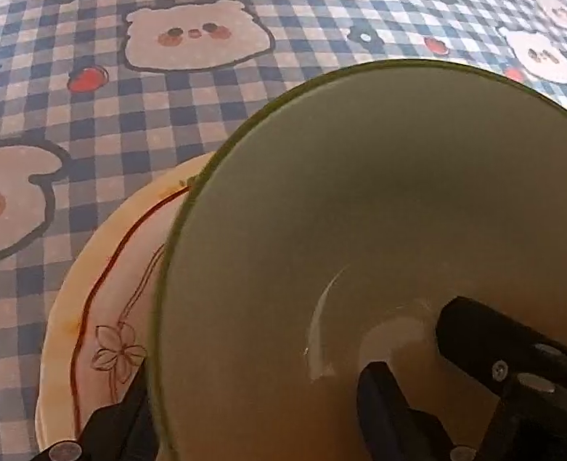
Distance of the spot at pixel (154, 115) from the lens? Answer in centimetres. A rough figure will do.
The depth is 24 centimetres.

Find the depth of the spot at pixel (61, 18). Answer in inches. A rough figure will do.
10 inches from the camera.

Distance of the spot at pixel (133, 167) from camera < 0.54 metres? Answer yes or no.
Yes.

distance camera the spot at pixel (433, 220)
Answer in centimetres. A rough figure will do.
It's roughly 12 centimetres from the lens.

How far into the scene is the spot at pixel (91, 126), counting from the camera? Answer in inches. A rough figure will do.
Somewhere near 9 inches.

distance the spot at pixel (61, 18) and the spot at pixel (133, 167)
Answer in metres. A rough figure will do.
Best guess: 0.15 metres.

